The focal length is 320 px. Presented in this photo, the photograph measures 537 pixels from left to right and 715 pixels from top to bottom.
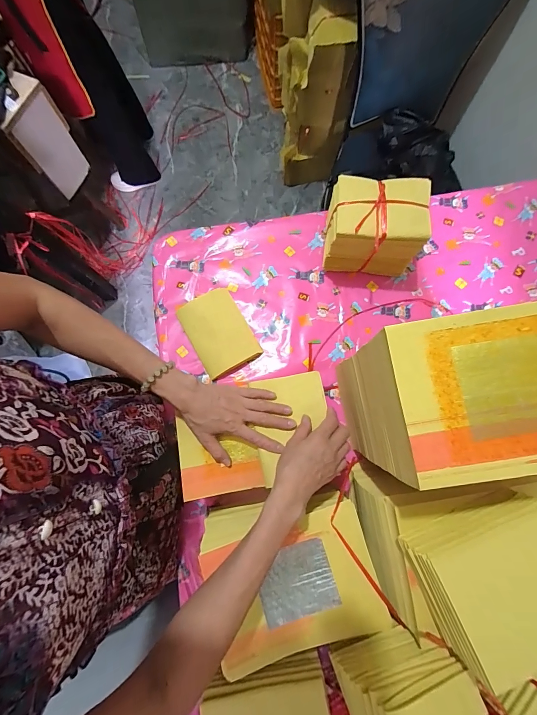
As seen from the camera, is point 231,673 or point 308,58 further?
point 308,58

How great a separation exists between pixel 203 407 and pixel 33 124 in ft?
3.715

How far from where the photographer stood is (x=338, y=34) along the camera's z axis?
3.152 ft

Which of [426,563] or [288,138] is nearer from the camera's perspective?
[426,563]

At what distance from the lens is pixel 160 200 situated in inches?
61.24

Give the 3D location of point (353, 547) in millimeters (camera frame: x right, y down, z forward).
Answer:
(121, 272, 456)

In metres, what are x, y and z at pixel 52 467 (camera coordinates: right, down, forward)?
(-0.168, 0.085, 0.247)

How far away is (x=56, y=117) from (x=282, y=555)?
1382mm

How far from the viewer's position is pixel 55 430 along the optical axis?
10.73 inches

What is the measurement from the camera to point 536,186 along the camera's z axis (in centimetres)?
69.1

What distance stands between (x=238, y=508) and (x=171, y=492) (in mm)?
133

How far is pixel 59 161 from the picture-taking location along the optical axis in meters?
1.082

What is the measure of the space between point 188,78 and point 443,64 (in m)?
1.335

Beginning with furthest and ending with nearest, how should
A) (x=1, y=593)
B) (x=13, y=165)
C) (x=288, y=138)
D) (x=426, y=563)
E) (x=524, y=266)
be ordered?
(x=288, y=138) > (x=13, y=165) > (x=524, y=266) > (x=426, y=563) > (x=1, y=593)

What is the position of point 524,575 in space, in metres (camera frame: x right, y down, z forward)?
(0.270, 0.231, 0.337)

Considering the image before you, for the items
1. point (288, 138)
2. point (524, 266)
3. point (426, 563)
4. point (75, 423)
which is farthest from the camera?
point (288, 138)

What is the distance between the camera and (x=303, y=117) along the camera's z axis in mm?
1223

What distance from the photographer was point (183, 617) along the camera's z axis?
331 mm

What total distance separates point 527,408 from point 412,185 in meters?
0.434

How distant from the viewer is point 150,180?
153.8cm

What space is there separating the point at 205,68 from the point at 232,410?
6.468 ft

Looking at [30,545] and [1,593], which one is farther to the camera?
[30,545]

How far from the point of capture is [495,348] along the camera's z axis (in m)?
0.316
